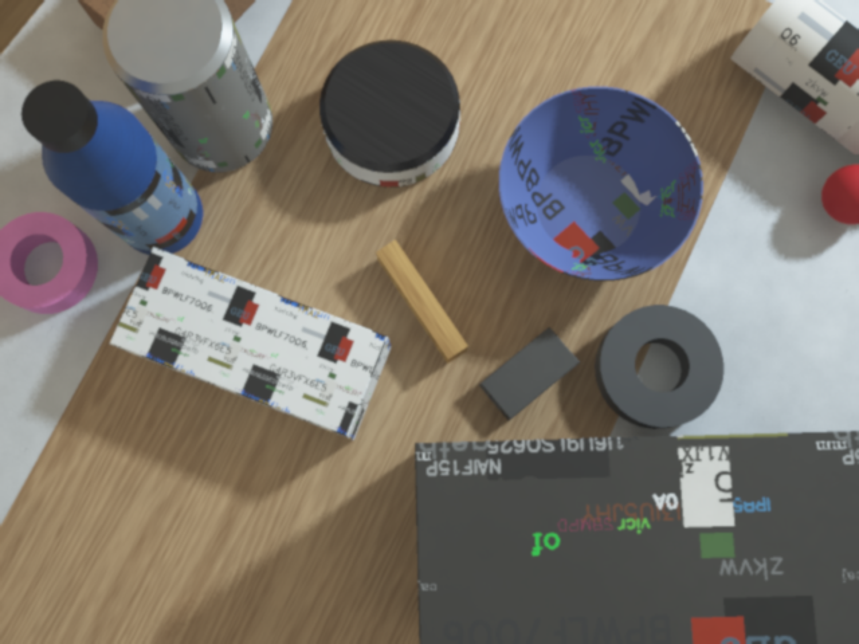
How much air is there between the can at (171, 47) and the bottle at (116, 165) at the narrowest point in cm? 1.0 cm
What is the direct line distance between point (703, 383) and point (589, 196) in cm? 13.3 cm
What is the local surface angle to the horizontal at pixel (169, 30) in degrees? 0 deg
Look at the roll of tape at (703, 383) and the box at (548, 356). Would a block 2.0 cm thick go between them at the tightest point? No
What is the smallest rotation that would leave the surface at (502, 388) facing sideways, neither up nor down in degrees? 90 deg
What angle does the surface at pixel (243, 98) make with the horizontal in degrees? 90 deg
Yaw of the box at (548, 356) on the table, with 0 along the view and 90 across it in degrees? 53 deg
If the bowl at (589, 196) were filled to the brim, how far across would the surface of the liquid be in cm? 11.4 cm
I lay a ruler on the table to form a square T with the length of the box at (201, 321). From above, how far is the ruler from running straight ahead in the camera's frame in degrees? 21 deg
